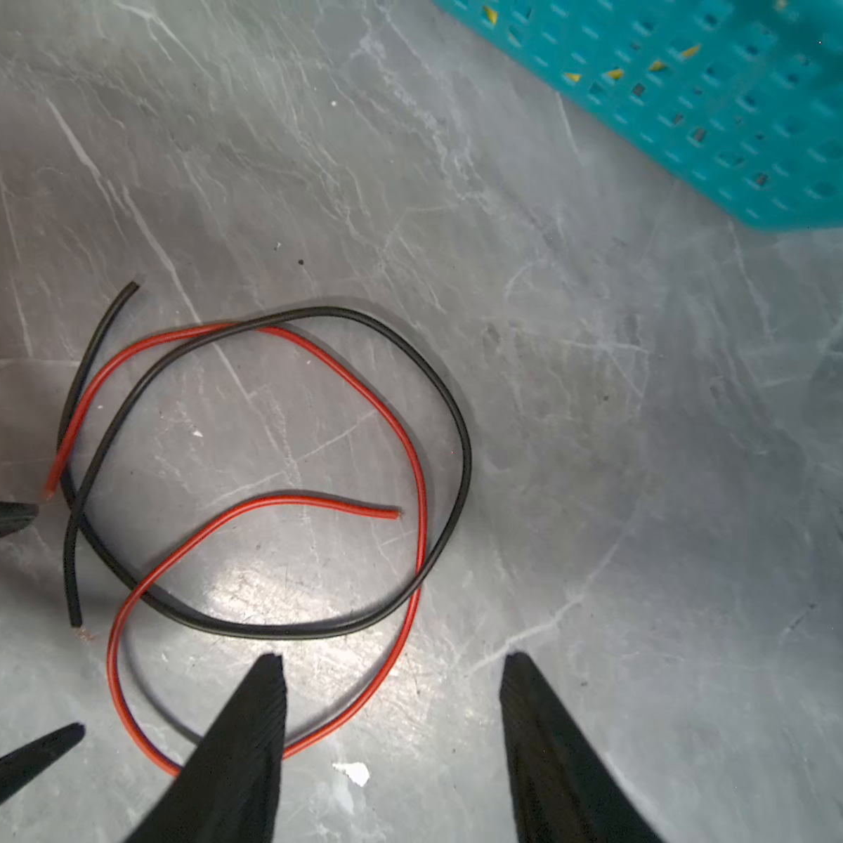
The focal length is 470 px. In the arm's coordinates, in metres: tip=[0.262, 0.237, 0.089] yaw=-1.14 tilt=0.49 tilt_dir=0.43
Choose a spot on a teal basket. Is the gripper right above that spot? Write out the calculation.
Teal basket: at (832, 112)
Where the gripper would land: (405, 567)
Error right in the picture ≈ 0.096 m
Error up in the picture ≈ 0.115 m
Picture right, in the arm's axes = (cos(yaw), sin(yaw)) = (cos(-1.14), sin(-1.14)) = (0.418, -0.909)
Picture up, in the arm's axes = (-sin(yaw), cos(yaw)) = (0.909, 0.418)
Move = error right · picture right + error up · picture up = 0.096 · (0.418, -0.909) + 0.115 · (0.909, 0.418) = (0.145, -0.039) m
Goal = tip + move = (0.262, 0.237) + (0.145, -0.039) = (0.407, 0.198) m
Length of the move = √(0.145² + (-0.039)²) = 0.150 m
Lined up (within 0.02 m)? 0.150 ≥ 0.02, so no
